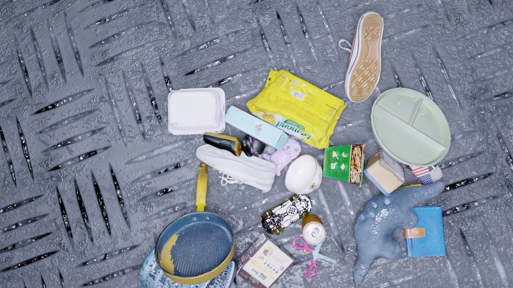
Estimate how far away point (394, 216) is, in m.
0.924
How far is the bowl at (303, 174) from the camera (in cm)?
100.7
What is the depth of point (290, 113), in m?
0.971
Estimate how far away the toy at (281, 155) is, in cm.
104.2
